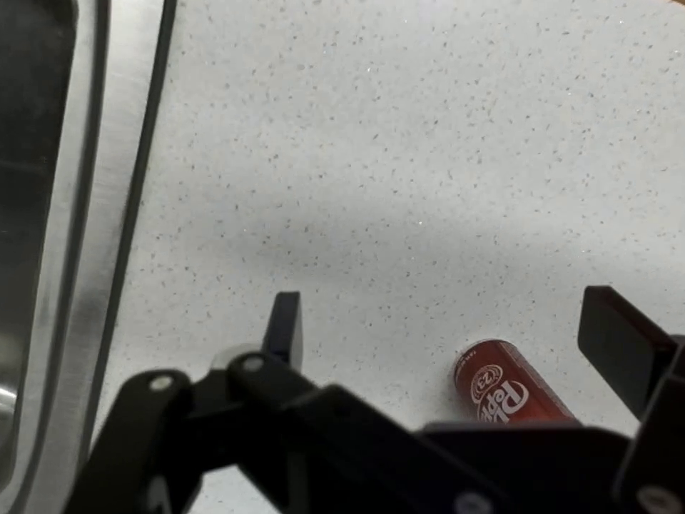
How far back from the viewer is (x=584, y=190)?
0.368 meters

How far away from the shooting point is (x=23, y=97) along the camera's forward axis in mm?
411

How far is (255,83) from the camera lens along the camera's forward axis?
31.1 centimetres

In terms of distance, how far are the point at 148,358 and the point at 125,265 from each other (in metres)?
0.071

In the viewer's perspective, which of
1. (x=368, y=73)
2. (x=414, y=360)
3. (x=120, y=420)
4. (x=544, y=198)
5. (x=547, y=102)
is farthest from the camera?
(x=414, y=360)

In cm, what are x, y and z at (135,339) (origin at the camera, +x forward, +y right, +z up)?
(36.1, -14.3, -5.7)

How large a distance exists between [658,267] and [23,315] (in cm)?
53.8

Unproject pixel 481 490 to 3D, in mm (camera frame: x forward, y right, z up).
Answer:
(71, 19, -32)

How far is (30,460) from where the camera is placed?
38.7 centimetres

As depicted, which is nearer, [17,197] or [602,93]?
[602,93]

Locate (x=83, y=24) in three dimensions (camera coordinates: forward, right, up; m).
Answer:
(0.288, -0.144, 0.129)

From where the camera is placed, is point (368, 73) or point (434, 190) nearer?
point (368, 73)

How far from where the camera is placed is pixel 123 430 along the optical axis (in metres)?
0.092

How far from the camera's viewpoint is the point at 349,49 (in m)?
0.311

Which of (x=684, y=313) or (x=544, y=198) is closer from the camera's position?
(x=544, y=198)

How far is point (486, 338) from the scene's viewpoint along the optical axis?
403mm

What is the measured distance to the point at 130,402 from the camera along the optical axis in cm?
10.0

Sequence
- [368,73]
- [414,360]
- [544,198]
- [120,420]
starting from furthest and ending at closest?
[414,360] > [544,198] > [368,73] > [120,420]

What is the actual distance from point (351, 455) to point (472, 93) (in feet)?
0.975

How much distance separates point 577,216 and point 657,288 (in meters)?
0.100

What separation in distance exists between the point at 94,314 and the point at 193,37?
18.9cm

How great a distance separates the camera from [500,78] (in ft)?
1.084

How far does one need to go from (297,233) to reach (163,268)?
9.1 cm
